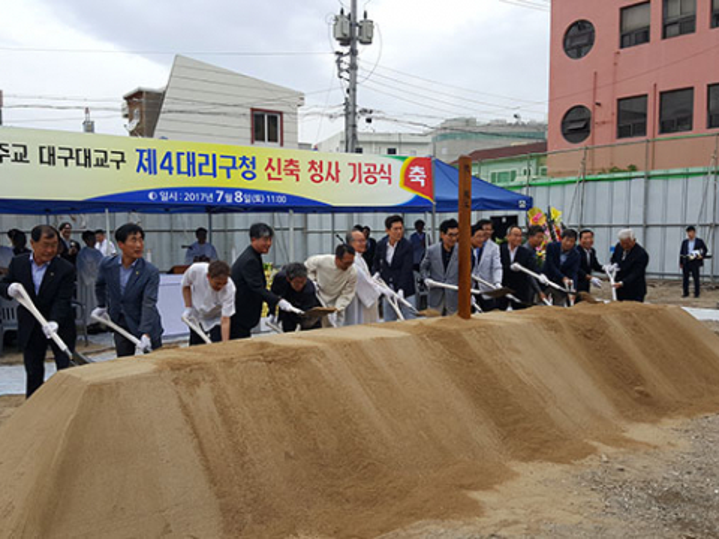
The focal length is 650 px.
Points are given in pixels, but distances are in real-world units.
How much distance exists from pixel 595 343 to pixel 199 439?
3.74 metres

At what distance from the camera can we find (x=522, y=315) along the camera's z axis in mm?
5547

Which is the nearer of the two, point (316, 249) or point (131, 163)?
point (131, 163)

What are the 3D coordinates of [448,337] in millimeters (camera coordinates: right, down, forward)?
(623, 478, 4581)

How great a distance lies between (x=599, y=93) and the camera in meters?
20.0

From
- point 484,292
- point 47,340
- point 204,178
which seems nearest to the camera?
point 47,340

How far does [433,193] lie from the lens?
10.1m

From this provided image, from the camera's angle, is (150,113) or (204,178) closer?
(204,178)

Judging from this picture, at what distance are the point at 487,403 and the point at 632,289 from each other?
168 inches

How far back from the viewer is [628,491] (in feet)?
11.9

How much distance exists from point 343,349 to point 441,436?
0.78m

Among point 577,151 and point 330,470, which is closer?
point 330,470

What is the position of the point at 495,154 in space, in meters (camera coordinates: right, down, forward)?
(5.96, -5.06, 28.88)

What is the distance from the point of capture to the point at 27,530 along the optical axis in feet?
8.59

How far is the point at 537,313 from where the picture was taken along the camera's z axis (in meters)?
5.65

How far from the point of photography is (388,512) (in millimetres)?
3232

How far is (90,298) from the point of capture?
29.1ft

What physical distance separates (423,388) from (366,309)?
1.89 metres

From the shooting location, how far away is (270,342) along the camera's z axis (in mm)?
3942

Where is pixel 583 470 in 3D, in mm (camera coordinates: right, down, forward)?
(1341, 1209, 3952)

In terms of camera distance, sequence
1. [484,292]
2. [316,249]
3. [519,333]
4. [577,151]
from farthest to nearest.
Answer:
[577,151]
[316,249]
[484,292]
[519,333]

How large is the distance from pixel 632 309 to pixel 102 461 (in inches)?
206

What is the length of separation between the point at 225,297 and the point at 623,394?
3272 millimetres
